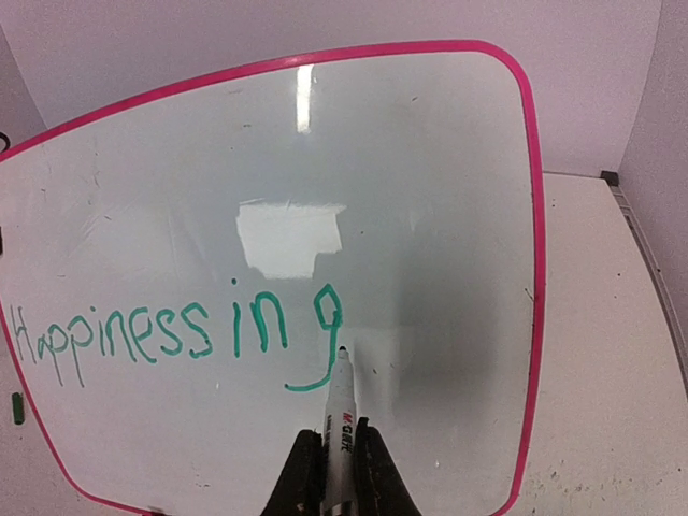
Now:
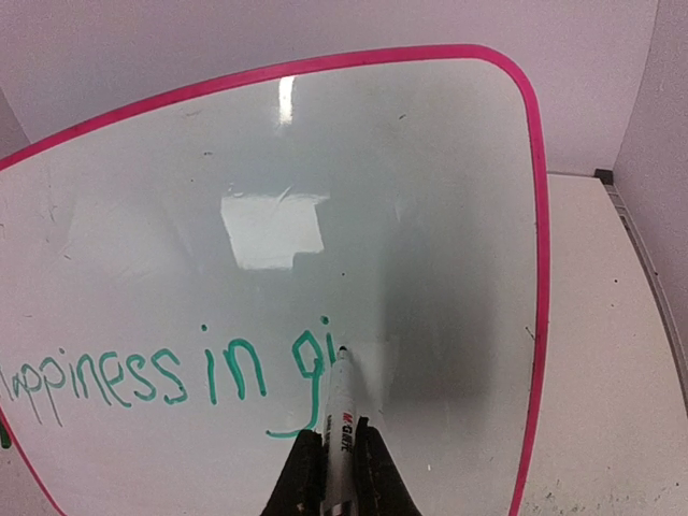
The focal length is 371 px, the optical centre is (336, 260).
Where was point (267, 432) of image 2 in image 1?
[285, 386]
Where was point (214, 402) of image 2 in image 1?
[237, 355]
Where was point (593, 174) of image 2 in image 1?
[599, 176]
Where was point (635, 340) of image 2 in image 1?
[637, 330]
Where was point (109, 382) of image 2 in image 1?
[136, 337]
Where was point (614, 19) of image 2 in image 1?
[617, 27]
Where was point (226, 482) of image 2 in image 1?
[242, 439]
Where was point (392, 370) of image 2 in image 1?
[404, 323]
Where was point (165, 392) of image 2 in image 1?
[191, 346]
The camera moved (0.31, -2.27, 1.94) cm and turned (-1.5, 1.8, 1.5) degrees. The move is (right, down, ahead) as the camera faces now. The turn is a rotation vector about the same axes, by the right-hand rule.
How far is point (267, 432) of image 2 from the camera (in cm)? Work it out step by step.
Same point in image 1: (285, 386)
Lens distortion: too large to triangulate
Estimated depth: about 16.5 cm
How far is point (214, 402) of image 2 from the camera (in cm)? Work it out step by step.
Same point in image 1: (237, 355)
Lens distortion: too large to triangulate
Estimated depth: about 16.3 cm
